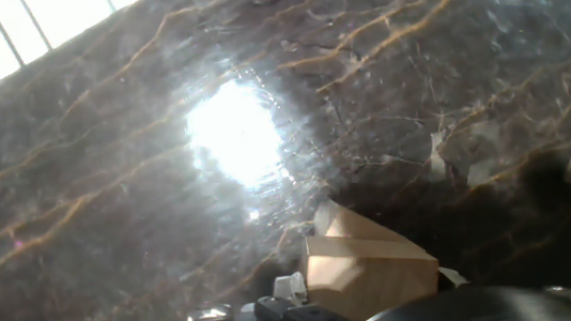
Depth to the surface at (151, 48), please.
Its depth is about 29.3 centimeters.
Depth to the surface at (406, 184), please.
Its depth is about 29.0 centimeters.
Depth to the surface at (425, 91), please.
Its depth is about 29.1 centimeters.
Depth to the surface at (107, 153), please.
Its depth is about 29.1 centimeters.
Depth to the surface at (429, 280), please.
Its depth is about 18.0 centimeters.
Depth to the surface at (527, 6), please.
Its depth is about 29.3 centimeters.
